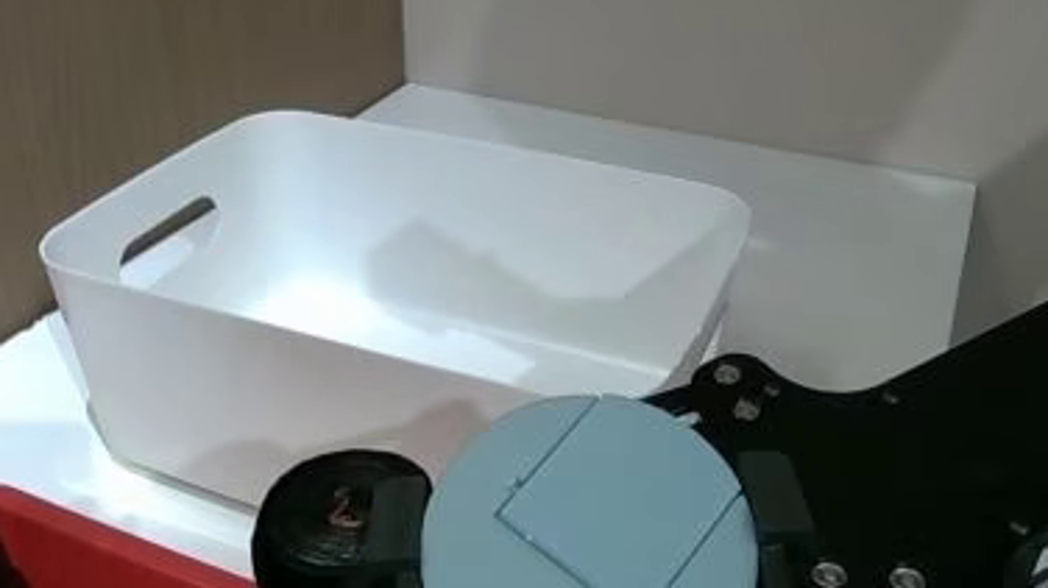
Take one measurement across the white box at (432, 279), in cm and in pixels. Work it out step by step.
True span ≈ 32.5 cm
Edge pixels: (72, 340), (748, 227)
Span in pixels = √((748 - 72)² + (340 - 227)²) = 685 px
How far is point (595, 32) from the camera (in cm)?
88.3
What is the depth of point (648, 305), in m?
0.596
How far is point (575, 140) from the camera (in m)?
0.877
